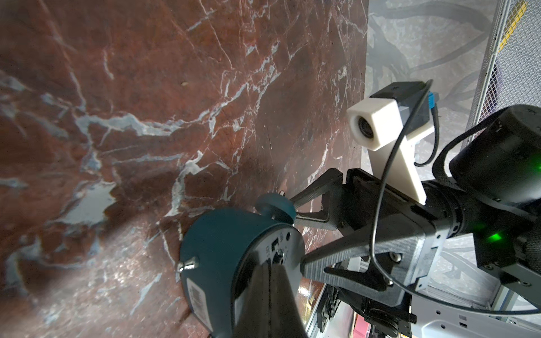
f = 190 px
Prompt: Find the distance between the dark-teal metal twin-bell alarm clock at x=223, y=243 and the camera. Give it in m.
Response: 0.108 metres

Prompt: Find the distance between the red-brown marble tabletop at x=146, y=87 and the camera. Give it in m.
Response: 0.099 metres

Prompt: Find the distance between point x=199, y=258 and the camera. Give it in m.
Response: 0.111 metres

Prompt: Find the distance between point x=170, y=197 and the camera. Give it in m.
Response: 0.115 metres

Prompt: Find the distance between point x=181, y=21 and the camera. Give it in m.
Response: 0.109 metres

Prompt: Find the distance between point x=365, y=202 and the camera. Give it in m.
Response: 0.178 metres

